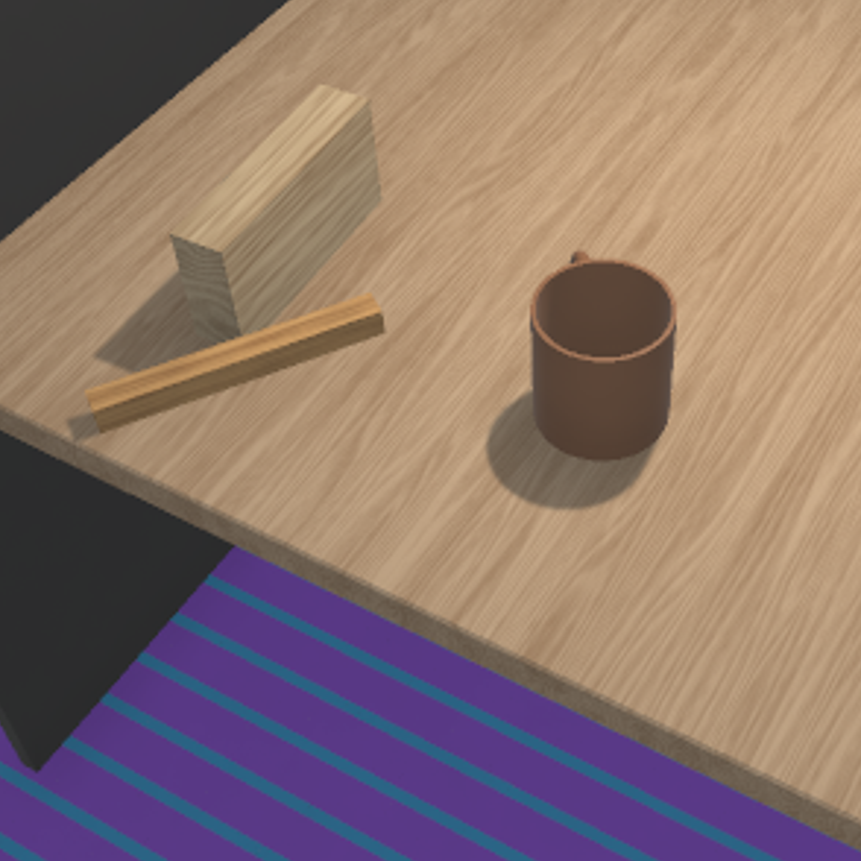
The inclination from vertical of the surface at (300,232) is 0 degrees.
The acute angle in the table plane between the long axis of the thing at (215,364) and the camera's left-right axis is 24 degrees.
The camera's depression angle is 49 degrees.
